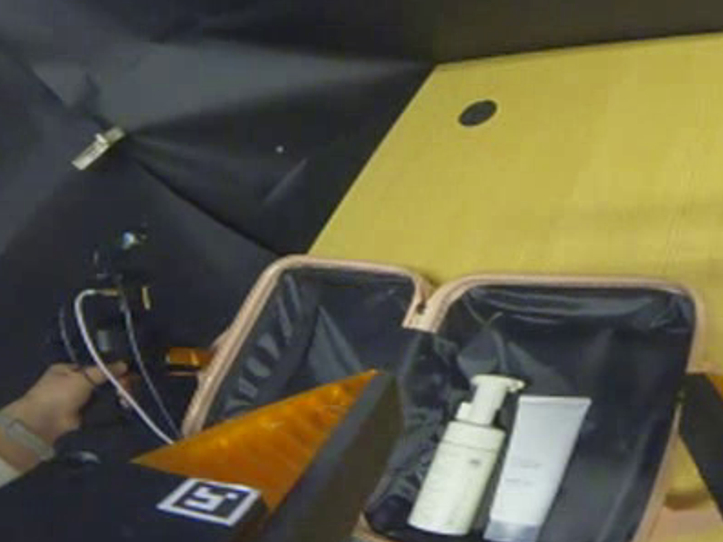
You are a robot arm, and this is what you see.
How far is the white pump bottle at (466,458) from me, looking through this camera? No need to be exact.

383 millimeters

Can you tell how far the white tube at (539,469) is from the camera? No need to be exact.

364 millimeters

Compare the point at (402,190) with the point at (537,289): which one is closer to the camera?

the point at (537,289)

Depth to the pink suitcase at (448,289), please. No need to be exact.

470 millimeters

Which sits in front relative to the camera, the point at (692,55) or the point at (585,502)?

the point at (585,502)

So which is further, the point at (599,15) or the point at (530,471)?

the point at (599,15)

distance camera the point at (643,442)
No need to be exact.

331 millimeters

